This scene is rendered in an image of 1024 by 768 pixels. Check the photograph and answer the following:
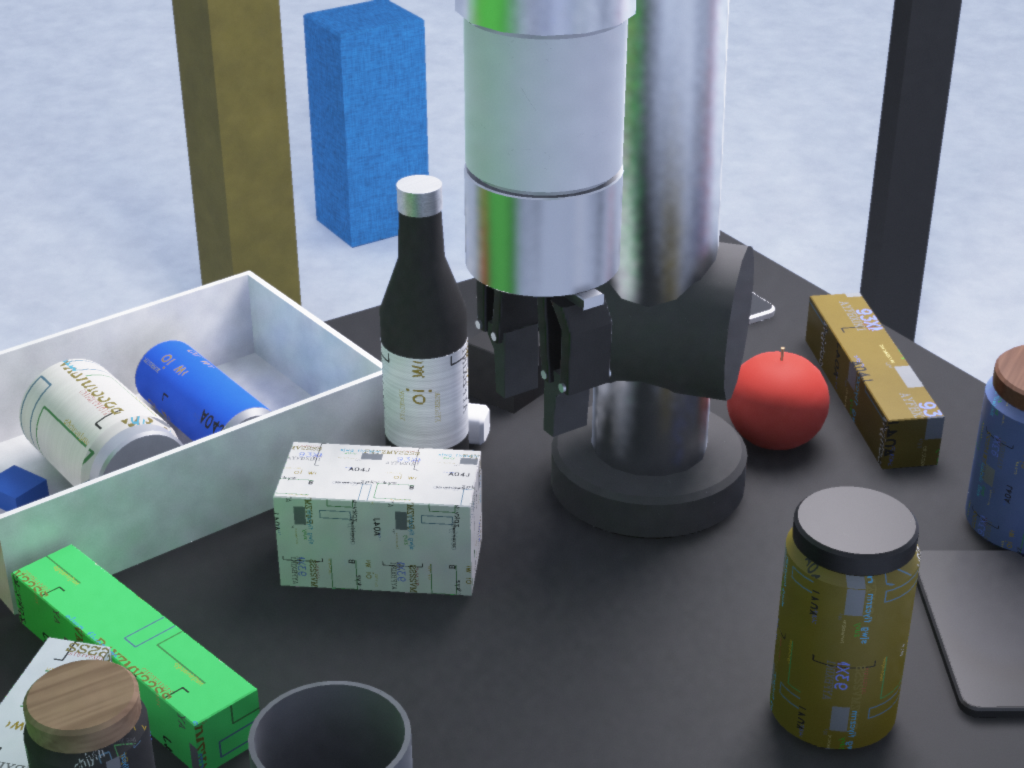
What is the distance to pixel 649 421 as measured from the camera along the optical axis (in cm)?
114.5

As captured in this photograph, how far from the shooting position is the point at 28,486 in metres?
1.185

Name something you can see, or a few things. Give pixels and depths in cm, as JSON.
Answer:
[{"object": "bottle", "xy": [423, 330], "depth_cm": 113.5}]

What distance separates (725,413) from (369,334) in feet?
1.020

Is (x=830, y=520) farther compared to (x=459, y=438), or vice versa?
(x=459, y=438)

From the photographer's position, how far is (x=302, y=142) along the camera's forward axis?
3.531 metres

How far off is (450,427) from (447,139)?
242.7 centimetres

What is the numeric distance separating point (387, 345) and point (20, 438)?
0.313m

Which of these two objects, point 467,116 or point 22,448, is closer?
point 467,116

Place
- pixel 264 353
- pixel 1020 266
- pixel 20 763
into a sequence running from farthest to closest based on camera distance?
pixel 1020 266 > pixel 264 353 > pixel 20 763

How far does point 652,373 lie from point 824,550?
9.18 inches

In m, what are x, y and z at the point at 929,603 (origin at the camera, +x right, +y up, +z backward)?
(0.270, -0.142, -1.089)

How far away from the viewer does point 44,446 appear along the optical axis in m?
1.187

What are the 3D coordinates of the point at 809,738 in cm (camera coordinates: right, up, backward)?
(17.3, -20.6, -97.9)

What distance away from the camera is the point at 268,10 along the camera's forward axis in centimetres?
252.1

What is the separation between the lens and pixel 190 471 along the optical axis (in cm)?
113.5

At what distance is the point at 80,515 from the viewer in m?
1.093

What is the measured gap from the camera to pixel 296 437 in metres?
1.182
